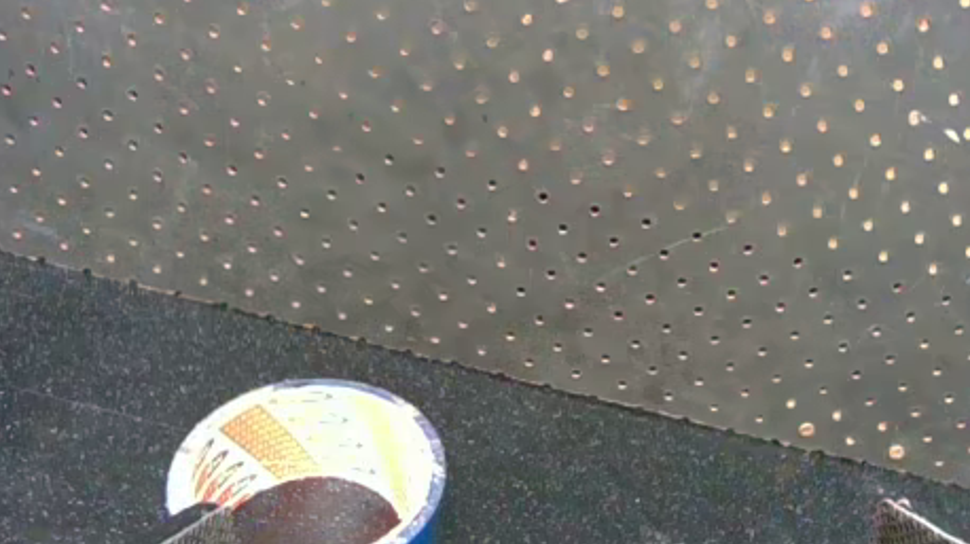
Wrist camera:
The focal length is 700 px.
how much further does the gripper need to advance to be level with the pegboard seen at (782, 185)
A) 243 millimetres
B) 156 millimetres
A) 243 millimetres

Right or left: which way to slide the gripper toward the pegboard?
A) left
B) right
B) right

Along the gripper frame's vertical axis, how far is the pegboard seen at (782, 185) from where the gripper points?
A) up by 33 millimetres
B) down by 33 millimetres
B) down by 33 millimetres

